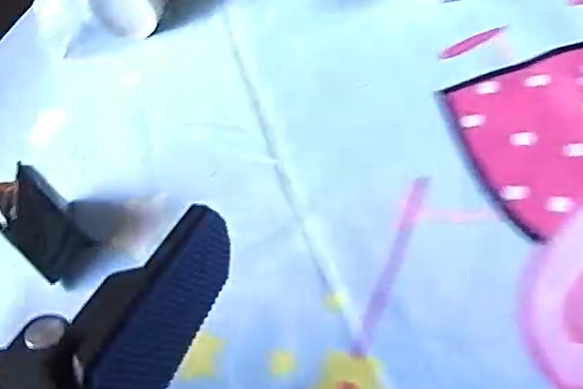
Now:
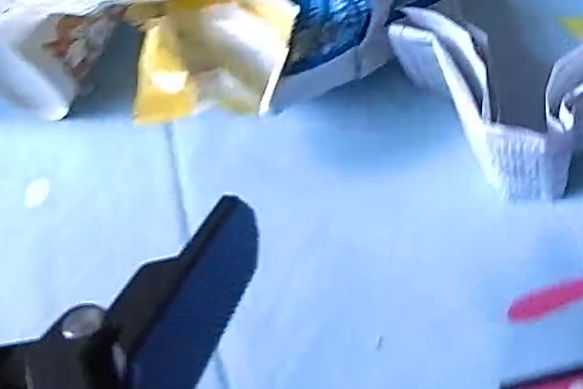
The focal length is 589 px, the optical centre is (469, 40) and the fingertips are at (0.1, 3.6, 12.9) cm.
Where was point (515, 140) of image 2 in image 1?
out of view
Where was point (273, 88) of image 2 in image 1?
out of view
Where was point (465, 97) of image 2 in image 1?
out of view
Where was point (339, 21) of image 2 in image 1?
out of view
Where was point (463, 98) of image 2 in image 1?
out of view
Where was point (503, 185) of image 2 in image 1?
out of view
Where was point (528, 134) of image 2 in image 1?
out of view
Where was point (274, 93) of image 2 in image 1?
out of view
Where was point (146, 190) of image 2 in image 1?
[213, 53]
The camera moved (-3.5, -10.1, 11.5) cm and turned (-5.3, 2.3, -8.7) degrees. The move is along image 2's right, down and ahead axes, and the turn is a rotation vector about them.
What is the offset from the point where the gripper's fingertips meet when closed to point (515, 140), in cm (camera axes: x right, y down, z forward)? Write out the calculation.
In image 1: out of view, so can't triangulate
Estimated depth ≈ 15.7 cm
Right of the camera = (x - centre x) · depth / focal length = (515 - 469) · 15.7 / 589 = 1.2 cm
Down from the camera = (y - centre y) · depth / focal length = (140 - 40) · 15.7 / 589 = 2.7 cm
From the fingertips = (right, down, depth) - fingertips = (1.2, 2.7, 15.7) - (0.1, 3.6, 12.9) = (1.1, -0.9, 2.8) cm
Between the fingers? no
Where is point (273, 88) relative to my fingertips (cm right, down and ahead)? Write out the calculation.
In image 1: out of view, so can't triangulate
Estimated depth ≈ 16.6 cm
Right of the camera ≈ -5.8 cm
Down from the camera ≈ 1.4 cm
From the fingertips = (right, down, depth) - fingertips = (-5.8, 1.4, 16.6) - (0.1, 3.6, 12.9) = (-5.9, -2.2, 3.7) cm
Between the fingers? no
